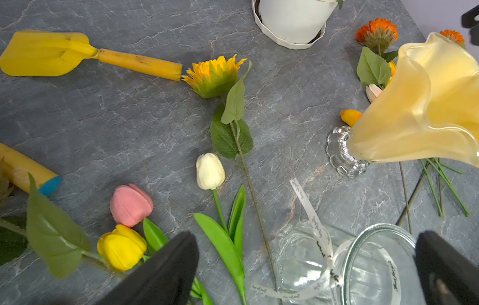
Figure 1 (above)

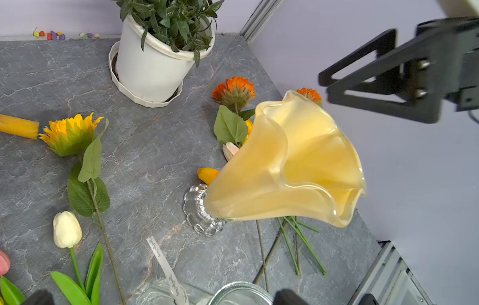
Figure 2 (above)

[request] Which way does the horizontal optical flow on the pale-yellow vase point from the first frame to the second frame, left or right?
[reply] left
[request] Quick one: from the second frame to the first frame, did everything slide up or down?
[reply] up
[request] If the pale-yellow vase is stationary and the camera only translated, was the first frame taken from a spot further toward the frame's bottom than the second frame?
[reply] yes
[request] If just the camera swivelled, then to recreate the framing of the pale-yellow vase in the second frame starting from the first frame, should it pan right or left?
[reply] right
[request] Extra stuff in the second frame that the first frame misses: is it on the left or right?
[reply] right
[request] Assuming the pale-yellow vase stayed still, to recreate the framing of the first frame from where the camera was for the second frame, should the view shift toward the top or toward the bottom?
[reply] toward the bottom
